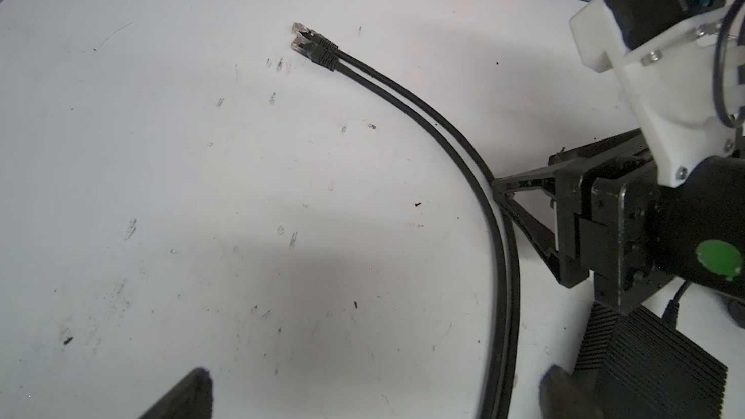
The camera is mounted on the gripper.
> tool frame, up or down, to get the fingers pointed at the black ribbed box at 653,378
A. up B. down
B.
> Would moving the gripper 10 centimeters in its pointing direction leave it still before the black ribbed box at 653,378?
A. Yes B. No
B.
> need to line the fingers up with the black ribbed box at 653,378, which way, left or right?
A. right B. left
A.
